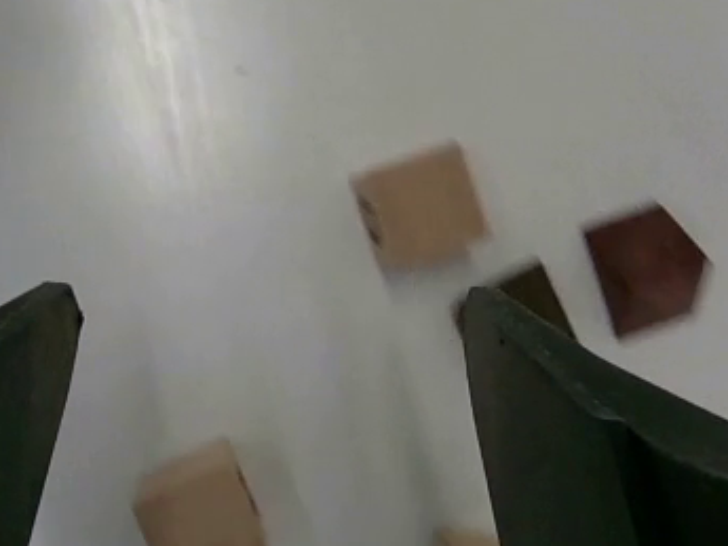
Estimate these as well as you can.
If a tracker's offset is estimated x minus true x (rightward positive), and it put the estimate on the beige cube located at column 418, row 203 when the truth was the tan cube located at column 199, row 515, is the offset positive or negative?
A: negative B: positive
B
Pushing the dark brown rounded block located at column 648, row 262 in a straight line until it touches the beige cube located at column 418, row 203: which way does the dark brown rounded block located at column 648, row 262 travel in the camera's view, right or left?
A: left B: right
A
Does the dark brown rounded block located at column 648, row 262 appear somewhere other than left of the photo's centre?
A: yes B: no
A
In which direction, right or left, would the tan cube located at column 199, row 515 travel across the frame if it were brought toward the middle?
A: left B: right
B
